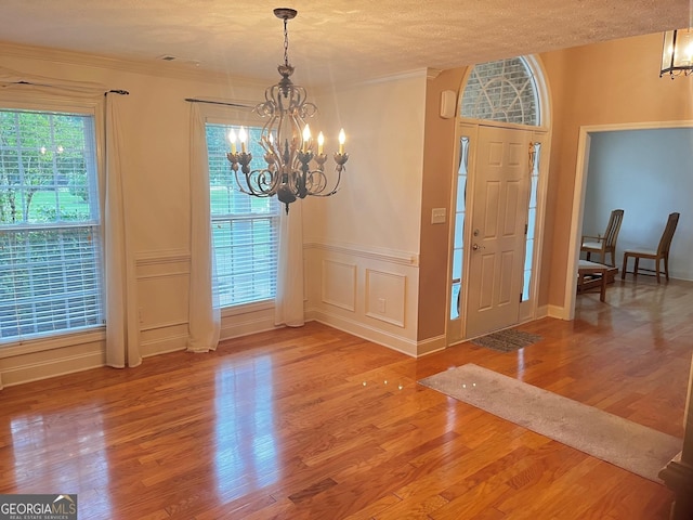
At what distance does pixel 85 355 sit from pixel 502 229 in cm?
391

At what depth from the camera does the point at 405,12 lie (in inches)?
101

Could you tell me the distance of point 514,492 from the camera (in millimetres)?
2553

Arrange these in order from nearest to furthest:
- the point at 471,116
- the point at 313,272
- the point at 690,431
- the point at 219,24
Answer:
the point at 690,431 < the point at 219,24 < the point at 471,116 < the point at 313,272

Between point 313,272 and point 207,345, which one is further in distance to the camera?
point 313,272

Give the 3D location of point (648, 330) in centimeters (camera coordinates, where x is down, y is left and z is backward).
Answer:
(73, -310, -517)

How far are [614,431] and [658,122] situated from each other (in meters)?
3.03

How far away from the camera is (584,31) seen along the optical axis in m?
2.88

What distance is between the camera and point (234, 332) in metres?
4.90

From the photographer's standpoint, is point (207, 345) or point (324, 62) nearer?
point (324, 62)

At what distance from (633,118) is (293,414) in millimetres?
4186

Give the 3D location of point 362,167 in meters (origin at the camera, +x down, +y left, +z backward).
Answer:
(-0.86, -0.15, -4.69)

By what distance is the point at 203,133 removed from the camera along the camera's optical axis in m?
4.30

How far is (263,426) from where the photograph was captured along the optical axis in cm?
319

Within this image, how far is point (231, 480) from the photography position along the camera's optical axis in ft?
8.60

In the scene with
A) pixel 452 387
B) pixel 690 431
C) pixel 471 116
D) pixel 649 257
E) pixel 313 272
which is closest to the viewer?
pixel 690 431

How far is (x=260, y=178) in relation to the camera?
2.81 m

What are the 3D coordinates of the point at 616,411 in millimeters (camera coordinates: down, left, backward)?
(1032, -1846, -3430)

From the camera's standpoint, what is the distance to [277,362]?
425 centimetres

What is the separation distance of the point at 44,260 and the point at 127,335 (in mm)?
838

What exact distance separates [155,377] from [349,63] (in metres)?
2.85

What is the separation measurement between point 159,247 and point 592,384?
3679 mm

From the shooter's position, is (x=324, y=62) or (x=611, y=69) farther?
(x=611, y=69)
